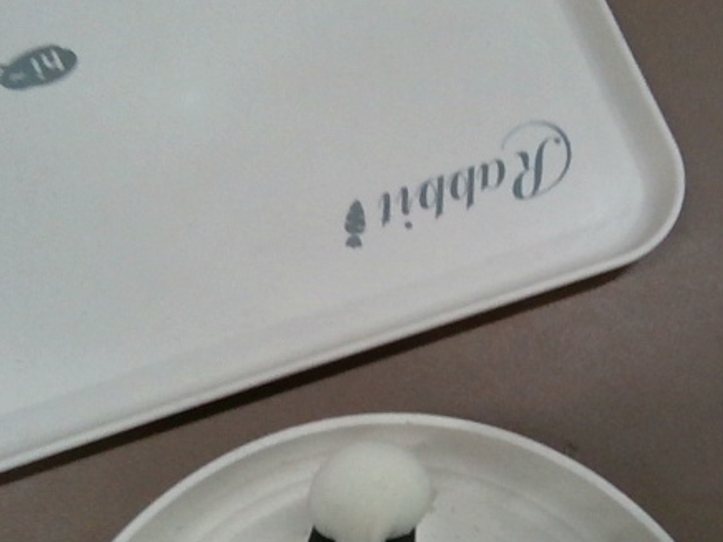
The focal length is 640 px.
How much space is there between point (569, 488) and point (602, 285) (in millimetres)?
73

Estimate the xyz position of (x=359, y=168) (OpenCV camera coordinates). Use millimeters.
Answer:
(0, -35, 225)

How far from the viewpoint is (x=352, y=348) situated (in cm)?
19.9

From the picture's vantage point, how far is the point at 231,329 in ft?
0.688

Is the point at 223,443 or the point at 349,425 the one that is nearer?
the point at 349,425

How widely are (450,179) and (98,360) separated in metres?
0.130

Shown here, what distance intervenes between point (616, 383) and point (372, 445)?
0.093 m

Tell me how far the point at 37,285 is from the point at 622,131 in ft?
0.674

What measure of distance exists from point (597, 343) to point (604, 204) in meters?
0.049

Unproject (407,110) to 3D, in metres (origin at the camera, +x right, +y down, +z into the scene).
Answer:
(0.017, -0.057, 0.231)

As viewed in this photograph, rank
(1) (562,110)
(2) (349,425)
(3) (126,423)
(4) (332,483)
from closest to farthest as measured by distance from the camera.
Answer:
1. (4) (332,483)
2. (2) (349,425)
3. (3) (126,423)
4. (1) (562,110)

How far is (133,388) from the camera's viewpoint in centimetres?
20.5

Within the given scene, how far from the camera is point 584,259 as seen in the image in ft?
0.687

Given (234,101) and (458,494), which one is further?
(234,101)

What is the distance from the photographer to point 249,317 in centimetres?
21.1

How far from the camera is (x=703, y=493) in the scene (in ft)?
0.608

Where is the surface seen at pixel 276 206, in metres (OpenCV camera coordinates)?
(-0.028, -0.022, 0.223)

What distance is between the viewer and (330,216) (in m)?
0.220

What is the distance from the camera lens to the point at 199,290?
8.44 inches

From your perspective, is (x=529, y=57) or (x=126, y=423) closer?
(x=126, y=423)

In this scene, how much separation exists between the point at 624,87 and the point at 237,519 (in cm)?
19.1

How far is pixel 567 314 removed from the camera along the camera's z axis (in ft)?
0.675

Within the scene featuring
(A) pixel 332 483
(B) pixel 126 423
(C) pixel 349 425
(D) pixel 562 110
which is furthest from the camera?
(D) pixel 562 110
